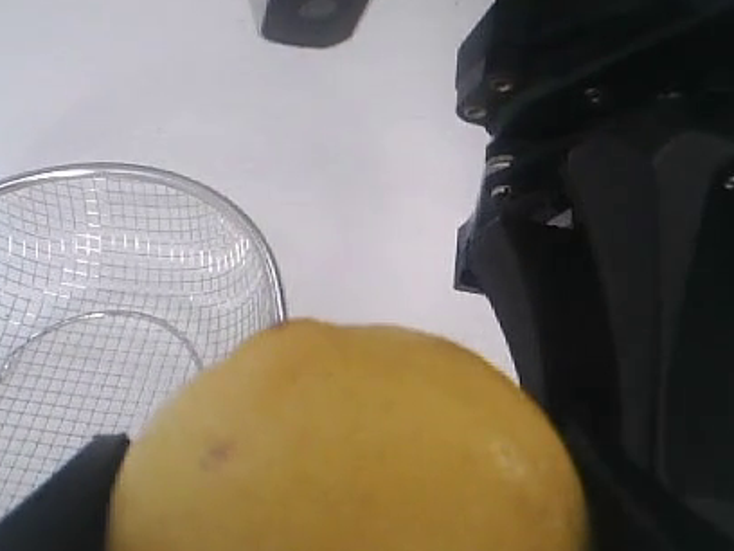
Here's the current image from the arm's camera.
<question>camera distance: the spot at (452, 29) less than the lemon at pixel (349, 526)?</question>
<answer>No</answer>
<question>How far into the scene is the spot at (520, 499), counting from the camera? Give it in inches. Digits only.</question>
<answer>3.5</answer>
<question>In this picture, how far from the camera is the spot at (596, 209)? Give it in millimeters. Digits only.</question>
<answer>149</answer>
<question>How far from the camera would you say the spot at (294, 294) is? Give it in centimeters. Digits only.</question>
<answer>45.4</answer>
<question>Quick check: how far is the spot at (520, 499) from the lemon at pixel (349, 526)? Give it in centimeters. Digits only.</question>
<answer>1.8</answer>
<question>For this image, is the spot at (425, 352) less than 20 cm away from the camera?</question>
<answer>Yes</answer>
